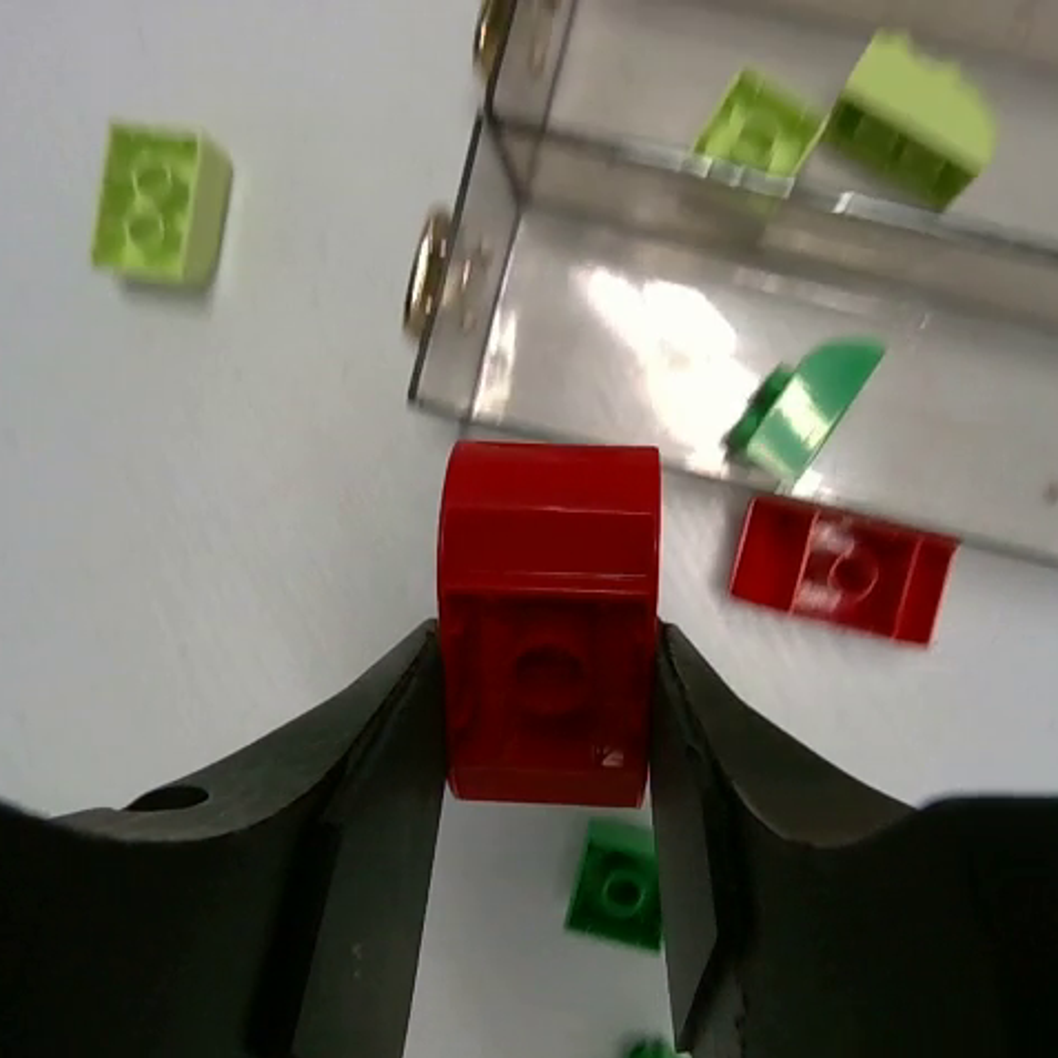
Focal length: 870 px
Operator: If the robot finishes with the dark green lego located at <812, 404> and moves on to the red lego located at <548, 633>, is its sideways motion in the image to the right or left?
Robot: Left.
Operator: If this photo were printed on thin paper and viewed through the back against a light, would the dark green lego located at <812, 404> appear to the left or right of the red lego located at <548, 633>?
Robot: Left.
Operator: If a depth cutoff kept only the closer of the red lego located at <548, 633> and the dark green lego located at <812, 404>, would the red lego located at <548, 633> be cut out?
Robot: No.
